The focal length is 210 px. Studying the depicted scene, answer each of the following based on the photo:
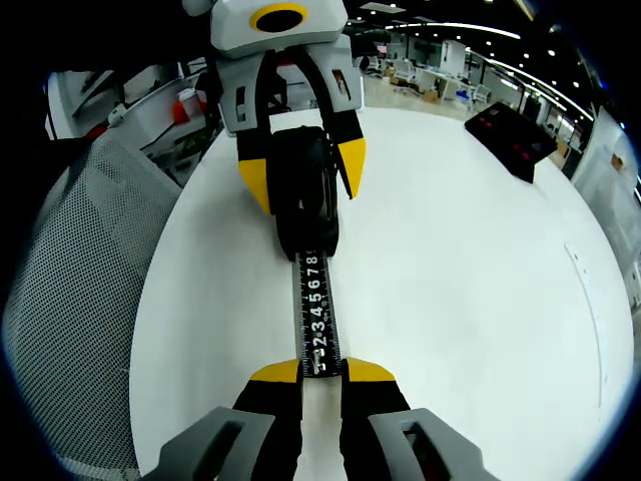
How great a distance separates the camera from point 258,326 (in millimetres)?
137

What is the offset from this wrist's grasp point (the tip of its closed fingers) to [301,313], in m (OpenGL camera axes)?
(-0.018, 0.023, -0.007)

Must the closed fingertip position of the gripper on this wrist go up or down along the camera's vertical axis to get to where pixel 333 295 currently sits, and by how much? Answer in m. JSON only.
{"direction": "up", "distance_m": 0.032}

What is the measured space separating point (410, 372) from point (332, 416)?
0.057m

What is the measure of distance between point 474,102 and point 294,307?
518.5 centimetres

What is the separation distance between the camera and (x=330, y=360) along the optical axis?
11.2cm

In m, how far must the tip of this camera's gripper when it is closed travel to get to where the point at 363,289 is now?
0.050

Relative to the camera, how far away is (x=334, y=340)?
0.397ft

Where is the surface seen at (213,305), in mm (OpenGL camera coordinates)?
(-85, -40, -146)

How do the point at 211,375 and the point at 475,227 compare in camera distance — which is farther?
the point at 475,227

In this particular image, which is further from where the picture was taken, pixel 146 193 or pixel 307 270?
pixel 146 193

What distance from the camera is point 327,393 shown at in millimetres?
112

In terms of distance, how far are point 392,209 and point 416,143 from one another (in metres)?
0.176

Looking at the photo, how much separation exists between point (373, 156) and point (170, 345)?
300mm

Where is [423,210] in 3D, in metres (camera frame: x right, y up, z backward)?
(0.097, 0.041, -0.188)

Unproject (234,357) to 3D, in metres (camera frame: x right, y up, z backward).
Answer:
(-0.061, -0.071, -0.125)

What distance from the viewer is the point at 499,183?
0.716ft

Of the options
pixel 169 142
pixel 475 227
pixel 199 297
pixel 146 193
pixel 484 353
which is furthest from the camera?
pixel 169 142

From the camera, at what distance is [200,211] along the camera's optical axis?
0.215 meters

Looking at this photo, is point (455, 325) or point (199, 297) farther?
point (199, 297)

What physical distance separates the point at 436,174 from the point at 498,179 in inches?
4.83

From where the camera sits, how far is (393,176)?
8.70 inches

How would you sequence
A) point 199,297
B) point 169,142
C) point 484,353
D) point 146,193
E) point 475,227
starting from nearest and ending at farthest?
point 484,353 < point 199,297 < point 475,227 < point 146,193 < point 169,142

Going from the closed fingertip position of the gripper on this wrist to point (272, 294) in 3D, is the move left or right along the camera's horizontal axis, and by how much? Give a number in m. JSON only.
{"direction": "left", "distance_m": 0.041}

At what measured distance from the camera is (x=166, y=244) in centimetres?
18.9

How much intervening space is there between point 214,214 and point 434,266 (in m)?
0.222

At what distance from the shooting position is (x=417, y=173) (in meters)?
0.224
